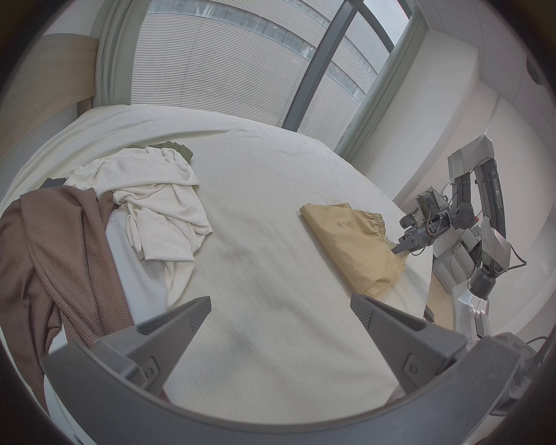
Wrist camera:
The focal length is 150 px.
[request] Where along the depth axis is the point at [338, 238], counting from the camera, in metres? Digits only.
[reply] 0.267
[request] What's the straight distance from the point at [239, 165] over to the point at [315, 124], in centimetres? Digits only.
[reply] 141.7
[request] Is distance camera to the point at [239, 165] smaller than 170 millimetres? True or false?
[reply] False
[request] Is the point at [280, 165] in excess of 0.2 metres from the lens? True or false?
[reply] True
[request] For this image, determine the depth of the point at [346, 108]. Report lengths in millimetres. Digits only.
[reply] 1340
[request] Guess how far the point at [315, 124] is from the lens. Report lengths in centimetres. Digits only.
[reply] 138.1
